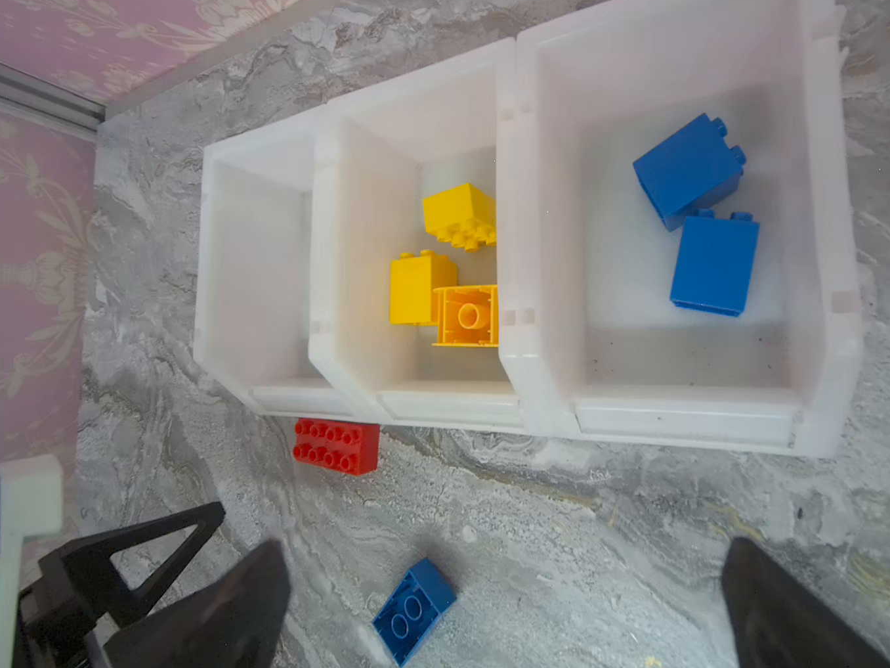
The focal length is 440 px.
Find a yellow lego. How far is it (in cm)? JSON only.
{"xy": [460, 213], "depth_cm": 24.6}
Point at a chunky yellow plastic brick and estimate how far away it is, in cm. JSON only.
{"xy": [465, 303], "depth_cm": 25.6}
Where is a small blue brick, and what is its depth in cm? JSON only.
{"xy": [688, 171], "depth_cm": 20.9}
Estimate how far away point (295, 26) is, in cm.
40.2
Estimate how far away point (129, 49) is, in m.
0.492
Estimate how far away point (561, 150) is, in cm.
23.2
